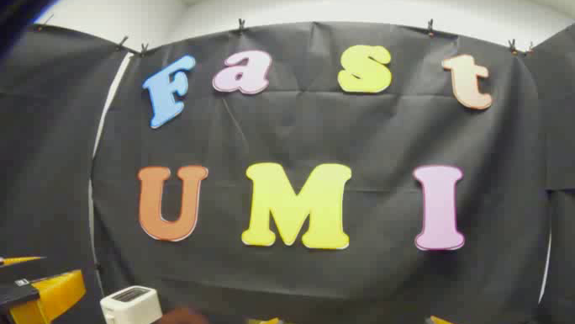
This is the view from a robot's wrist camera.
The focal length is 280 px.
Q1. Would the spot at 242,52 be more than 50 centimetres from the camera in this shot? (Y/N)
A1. Y.

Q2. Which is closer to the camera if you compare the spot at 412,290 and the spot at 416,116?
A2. Out of the spot at 412,290 and the spot at 416,116, closest to the camera is the spot at 412,290.

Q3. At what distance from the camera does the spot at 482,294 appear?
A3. From where the picture was taken, the spot at 482,294 is about 58.1 centimetres away.

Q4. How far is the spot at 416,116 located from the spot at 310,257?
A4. The real-world distance between the spot at 416,116 and the spot at 310,257 is approximately 63.7 centimetres.

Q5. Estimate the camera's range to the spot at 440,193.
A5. The estimated depth of the spot at 440,193 from the camera is 72.9 centimetres.

